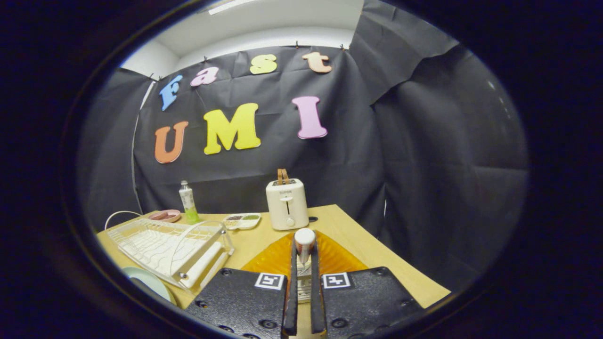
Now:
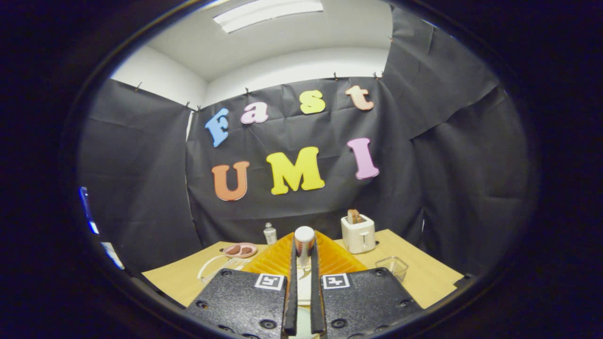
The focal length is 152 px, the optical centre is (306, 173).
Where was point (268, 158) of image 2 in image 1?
[205, 116]
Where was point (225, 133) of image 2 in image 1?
[174, 97]
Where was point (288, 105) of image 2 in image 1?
[239, 67]
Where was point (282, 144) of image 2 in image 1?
[222, 102]
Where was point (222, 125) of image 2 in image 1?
[173, 90]
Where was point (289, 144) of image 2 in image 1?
[229, 101]
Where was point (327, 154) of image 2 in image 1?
[268, 111]
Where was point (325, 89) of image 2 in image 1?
[282, 54]
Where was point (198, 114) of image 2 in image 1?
[157, 84]
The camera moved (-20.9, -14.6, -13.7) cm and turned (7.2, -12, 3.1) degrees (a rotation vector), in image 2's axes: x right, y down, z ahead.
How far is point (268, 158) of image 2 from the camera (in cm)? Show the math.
In image 1: (205, 116)
Lens distortion: too large to triangulate
Depth by eye ≈ 99.8 cm
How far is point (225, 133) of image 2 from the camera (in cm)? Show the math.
In image 1: (174, 97)
Lens distortion: too large to triangulate
Depth by eye ≈ 104.6 cm
